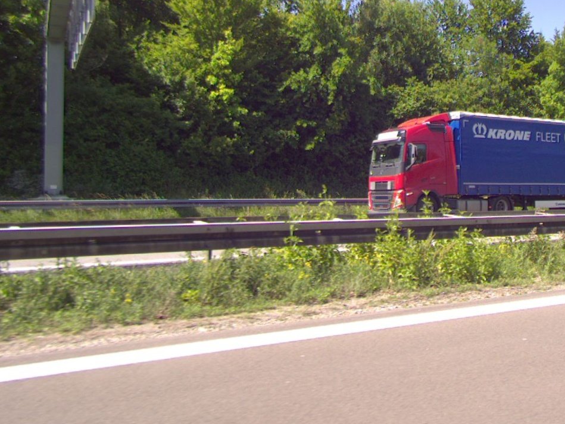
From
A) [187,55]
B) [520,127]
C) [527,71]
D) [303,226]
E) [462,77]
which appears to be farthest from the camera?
[527,71]

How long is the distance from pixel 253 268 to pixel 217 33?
26524 mm

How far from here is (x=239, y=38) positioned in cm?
2958

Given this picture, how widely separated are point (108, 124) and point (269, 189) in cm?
818

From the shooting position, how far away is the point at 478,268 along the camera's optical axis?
7.69 metres

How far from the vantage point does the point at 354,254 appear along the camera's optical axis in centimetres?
794

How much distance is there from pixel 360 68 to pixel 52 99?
17.5 meters

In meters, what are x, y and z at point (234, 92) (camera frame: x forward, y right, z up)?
(30.63, -2.41, 5.95)

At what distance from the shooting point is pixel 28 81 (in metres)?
26.6

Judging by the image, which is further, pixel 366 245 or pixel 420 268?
pixel 366 245

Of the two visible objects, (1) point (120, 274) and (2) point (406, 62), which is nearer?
(1) point (120, 274)

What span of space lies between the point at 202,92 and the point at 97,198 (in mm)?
19806

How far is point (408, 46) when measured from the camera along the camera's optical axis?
40.0 m

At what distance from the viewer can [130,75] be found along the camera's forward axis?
31.3 metres

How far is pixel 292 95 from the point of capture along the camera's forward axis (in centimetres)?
3109

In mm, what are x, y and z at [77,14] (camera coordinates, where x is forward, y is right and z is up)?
(18459, -6141, 5761)

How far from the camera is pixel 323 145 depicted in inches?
1334

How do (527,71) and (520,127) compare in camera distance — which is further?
(527,71)

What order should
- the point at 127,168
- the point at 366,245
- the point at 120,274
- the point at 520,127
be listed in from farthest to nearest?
the point at 127,168
the point at 520,127
the point at 366,245
the point at 120,274

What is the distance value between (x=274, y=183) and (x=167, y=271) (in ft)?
77.9

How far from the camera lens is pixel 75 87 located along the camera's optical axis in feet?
88.6

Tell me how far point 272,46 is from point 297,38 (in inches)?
61.9

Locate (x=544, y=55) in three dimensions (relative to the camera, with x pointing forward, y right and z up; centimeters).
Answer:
(4098, 1950, 1116)
